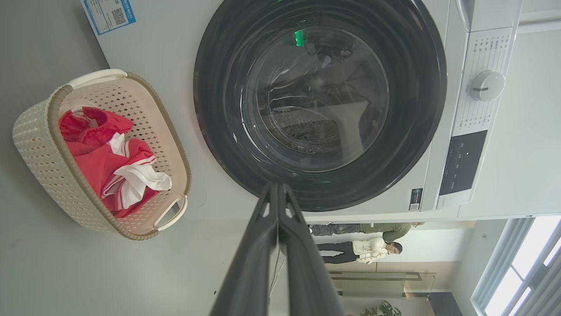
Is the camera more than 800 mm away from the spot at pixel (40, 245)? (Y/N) N
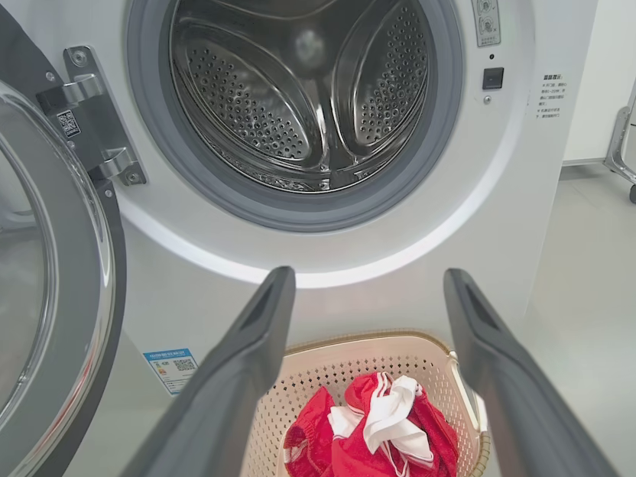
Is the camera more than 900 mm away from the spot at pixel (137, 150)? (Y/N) N
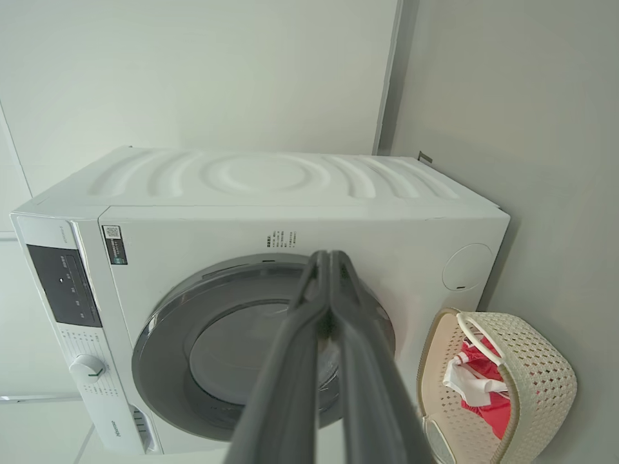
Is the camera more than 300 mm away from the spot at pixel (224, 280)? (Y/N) Y
